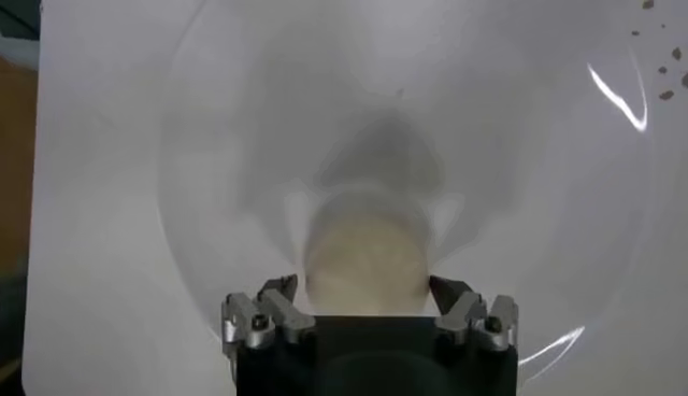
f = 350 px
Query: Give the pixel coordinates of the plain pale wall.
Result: no plain pale wall in this image
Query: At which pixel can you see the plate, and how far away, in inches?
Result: (216, 161), 8.8 in
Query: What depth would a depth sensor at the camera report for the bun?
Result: 8.5 in
